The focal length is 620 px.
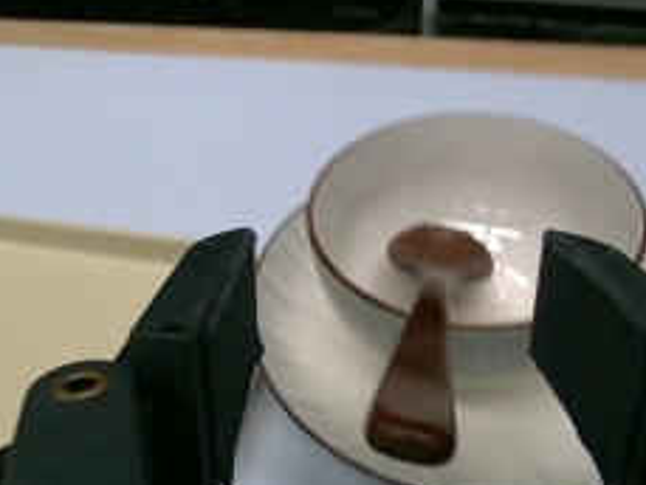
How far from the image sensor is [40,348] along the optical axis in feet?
0.899

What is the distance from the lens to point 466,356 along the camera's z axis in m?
0.178

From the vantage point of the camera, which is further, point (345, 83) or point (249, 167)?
point (345, 83)

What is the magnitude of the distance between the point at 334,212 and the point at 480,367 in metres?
0.079

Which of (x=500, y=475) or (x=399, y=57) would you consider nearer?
(x=500, y=475)

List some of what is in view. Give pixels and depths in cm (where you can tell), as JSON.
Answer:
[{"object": "saucer", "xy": [311, 339], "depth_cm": 24.0}, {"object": "bowl", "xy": [480, 181], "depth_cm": 25.4}, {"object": "spoon", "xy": [424, 367]}]

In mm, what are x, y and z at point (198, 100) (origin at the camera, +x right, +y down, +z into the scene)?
(-87, -100, 437)

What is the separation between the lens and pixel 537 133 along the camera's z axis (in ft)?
0.794

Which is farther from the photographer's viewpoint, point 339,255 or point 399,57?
point 399,57

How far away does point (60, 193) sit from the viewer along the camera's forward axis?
367 millimetres

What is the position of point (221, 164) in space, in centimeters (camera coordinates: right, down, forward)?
(-6.1, -4.7, 37.5)

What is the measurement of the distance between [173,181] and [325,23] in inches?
63.21

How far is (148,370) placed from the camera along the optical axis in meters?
0.073

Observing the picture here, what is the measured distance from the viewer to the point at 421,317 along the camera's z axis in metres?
0.177

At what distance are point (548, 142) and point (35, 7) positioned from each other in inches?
56.14

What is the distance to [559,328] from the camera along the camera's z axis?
0.302ft

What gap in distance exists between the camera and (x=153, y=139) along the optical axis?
0.403 meters

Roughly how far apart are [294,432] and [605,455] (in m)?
0.168
